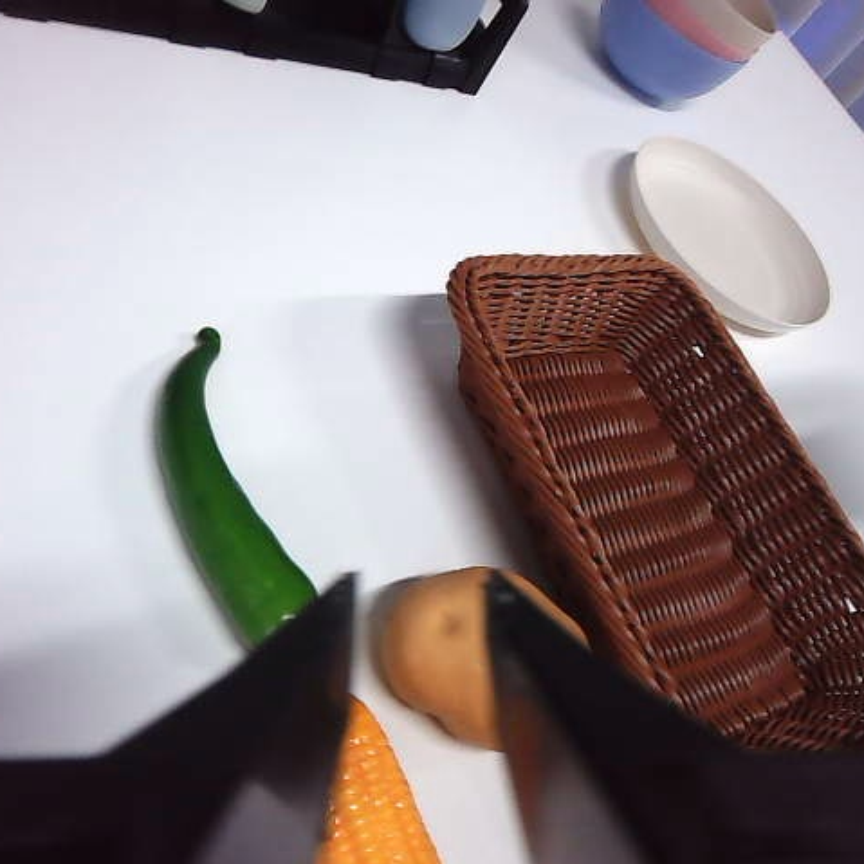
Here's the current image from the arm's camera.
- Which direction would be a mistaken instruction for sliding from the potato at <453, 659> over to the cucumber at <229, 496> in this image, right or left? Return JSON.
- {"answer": "right"}
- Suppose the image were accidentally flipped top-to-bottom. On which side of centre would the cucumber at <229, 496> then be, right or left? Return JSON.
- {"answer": "left"}
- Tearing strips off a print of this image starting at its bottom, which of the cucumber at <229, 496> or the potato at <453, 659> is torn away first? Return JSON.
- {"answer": "the potato"}
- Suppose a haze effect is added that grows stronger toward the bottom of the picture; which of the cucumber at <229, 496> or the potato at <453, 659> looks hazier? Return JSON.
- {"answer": "the potato"}
